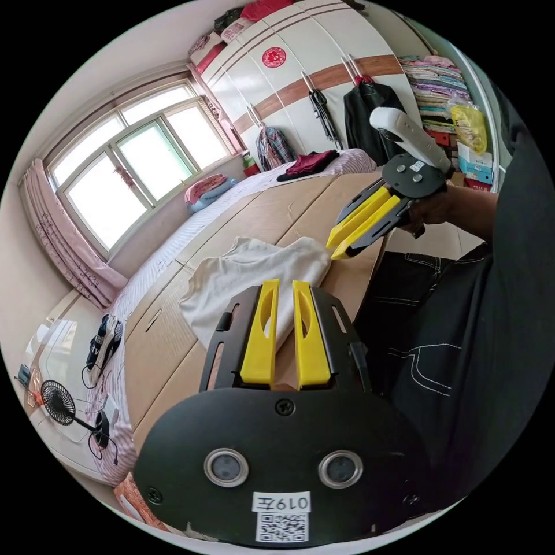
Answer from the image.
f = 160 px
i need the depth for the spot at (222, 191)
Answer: About 208.9 centimetres.
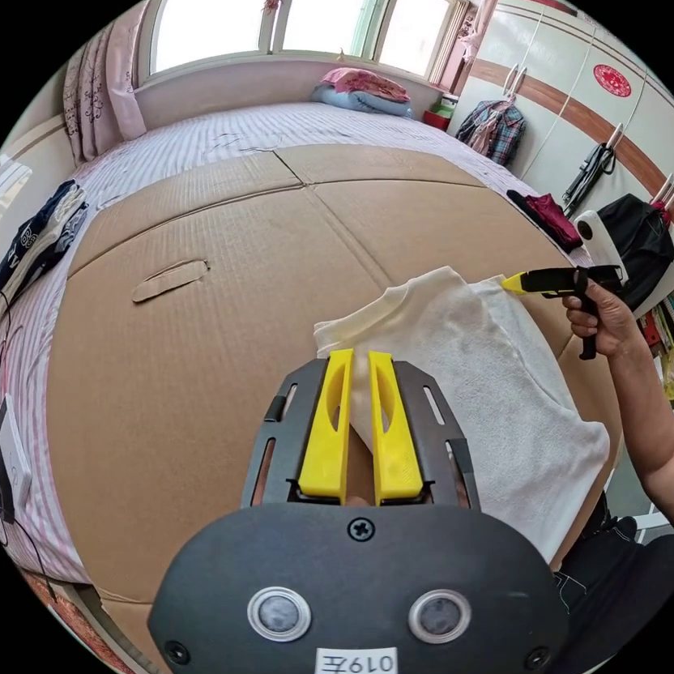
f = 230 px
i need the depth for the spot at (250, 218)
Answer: About 34.7 centimetres.
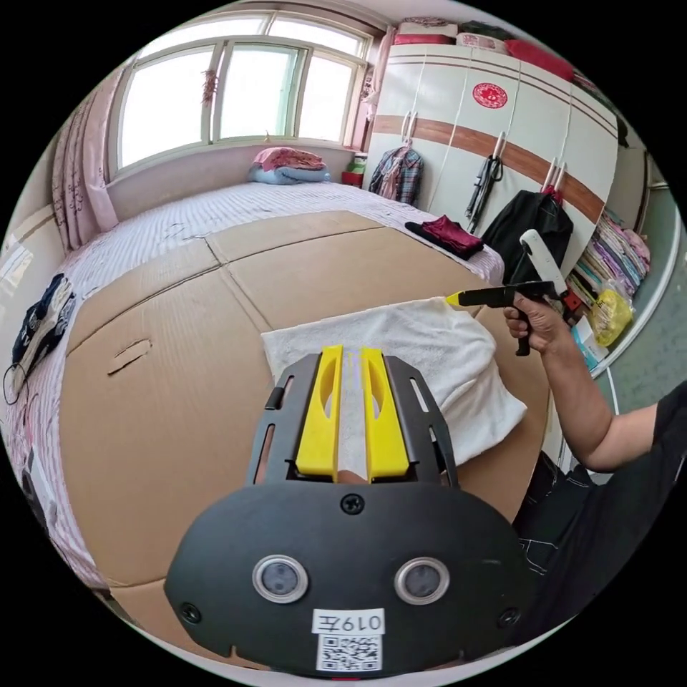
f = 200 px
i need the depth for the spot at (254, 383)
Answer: About 27.0 centimetres.
